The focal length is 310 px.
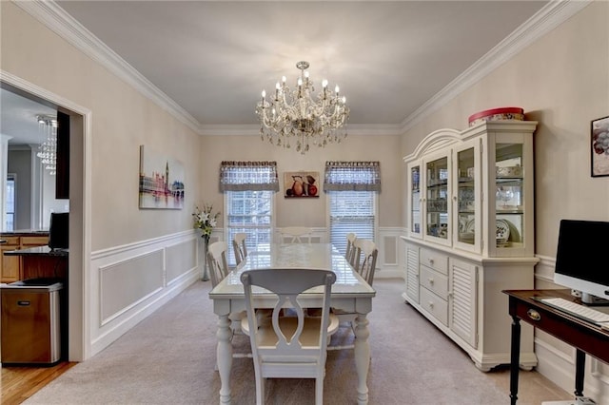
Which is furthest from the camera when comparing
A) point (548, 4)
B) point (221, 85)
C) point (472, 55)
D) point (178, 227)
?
point (178, 227)

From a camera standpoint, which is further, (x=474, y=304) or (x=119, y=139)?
(x=119, y=139)

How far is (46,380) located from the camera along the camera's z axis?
2.30 metres

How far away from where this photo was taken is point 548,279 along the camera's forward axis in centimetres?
231

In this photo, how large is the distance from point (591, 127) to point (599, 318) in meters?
1.26

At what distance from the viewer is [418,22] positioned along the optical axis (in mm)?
2393

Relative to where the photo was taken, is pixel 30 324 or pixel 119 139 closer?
pixel 30 324

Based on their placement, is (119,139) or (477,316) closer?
(477,316)

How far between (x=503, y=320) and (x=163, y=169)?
3.96 meters

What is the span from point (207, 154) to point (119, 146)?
246cm

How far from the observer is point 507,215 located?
2.54 m

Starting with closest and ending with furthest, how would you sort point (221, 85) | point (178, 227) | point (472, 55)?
point (472, 55)
point (221, 85)
point (178, 227)

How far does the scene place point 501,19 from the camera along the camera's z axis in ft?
7.77

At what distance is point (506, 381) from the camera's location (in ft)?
7.47

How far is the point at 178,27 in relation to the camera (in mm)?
2449

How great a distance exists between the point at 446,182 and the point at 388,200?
95.1 inches

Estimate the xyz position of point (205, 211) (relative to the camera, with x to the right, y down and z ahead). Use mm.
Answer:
(-1756, 160, 5500)

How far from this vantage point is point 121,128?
3.16m

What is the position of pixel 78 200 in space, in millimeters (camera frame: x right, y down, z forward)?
(-1886, -20, 2600)

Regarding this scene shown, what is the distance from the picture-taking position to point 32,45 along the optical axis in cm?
213

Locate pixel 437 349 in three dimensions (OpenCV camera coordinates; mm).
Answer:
(1190, 1318, 2793)

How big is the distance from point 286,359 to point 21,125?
5941 mm

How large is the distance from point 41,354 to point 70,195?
51.0 inches
